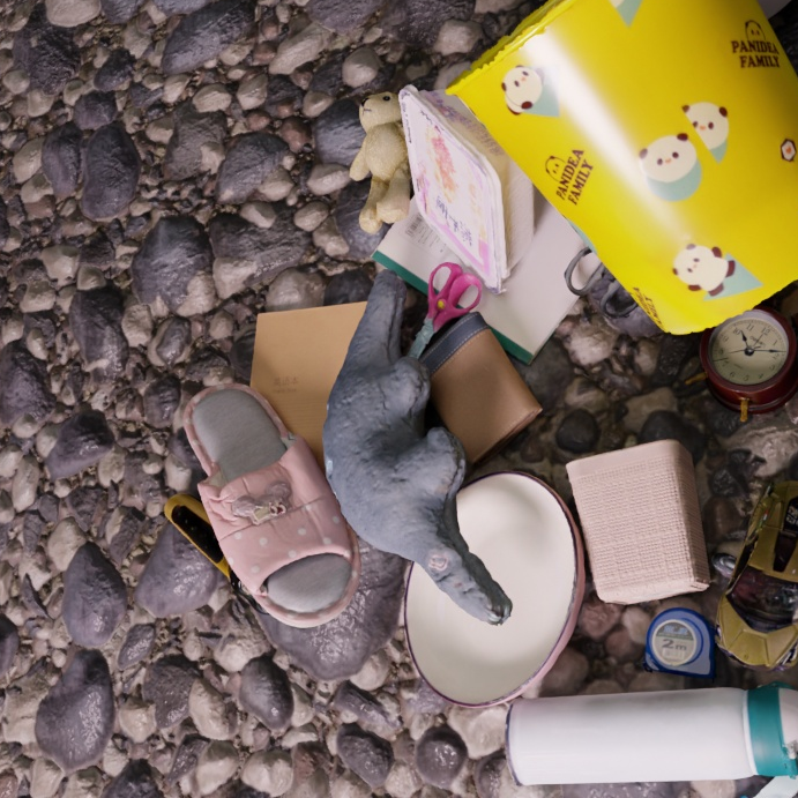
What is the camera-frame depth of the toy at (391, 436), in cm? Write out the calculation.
Edge pixels: (376, 277), (501, 623)
True span across the view ≈ 31.6 cm
Span in the image = √((501 − 376)² + (623 − 277)²) = 368 px
Focal length ≈ 1060 px
Depth = focal length × true span ÷ span in the image = 1060 × 31.6 ÷ 368 = 91.0 cm
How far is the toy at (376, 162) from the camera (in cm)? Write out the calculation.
Edge pixels: (371, 95), (386, 223)
True span across the view ≈ 12.7 cm
Span in the image = √((386 − 371)² + (223 − 95)²) = 129 px
Depth = focal length × true span ÷ span in the image = 1060 × 12.7 ÷ 129 = 104.4 cm
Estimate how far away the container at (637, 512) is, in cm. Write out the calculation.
Edge pixels: (624, 449), (658, 600)
True span across the view ≈ 12.3 cm
Span in the image = √((658 − 624)² + (600 − 449)²) = 155 px
Depth = focal length × true span ÷ span in the image = 1060 × 12.3 ÷ 155 = 84.1 cm
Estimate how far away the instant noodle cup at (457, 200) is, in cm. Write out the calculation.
Edge pixels: (398, 101), (525, 252)
True span across the view ≈ 17.3 cm
Span in the image = √((525 − 398)² + (252 − 101)²) = 197 px
Depth = focal length × true span ÷ span in the image = 1060 × 17.3 ÷ 197 = 93.1 cm
